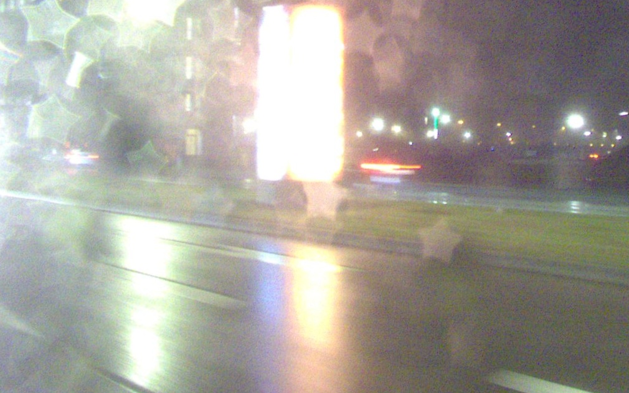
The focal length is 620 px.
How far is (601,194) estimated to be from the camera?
2177 centimetres

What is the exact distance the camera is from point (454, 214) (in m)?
10.7

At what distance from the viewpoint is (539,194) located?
841 inches

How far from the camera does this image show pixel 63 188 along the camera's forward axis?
18269 mm

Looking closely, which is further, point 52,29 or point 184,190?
point 52,29

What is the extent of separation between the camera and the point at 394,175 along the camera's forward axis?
18.7 meters

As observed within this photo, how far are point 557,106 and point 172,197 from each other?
1443 centimetres

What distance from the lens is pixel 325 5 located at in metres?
12.1

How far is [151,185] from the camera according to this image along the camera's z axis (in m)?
19.3

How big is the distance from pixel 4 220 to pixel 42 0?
66.1m

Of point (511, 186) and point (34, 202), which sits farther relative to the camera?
point (511, 186)

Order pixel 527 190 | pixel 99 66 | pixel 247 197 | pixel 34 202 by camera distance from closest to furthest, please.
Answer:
pixel 247 197 → pixel 34 202 → pixel 527 190 → pixel 99 66

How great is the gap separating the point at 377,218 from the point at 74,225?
5.70 metres

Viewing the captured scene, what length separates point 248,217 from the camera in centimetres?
1087

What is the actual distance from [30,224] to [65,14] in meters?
60.7

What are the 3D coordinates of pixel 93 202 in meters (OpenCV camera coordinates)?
(-4.93, 0.09, 14.36)

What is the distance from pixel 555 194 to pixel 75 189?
49.9 ft

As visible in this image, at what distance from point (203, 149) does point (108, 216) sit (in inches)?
2252

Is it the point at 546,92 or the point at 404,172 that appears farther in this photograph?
the point at 546,92

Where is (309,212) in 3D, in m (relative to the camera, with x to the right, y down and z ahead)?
(-0.08, 0.28, 12.04)

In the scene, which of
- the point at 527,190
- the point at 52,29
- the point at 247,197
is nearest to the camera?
the point at 247,197

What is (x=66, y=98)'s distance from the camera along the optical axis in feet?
217

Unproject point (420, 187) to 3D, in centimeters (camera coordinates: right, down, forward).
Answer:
(322, -28, 1874)
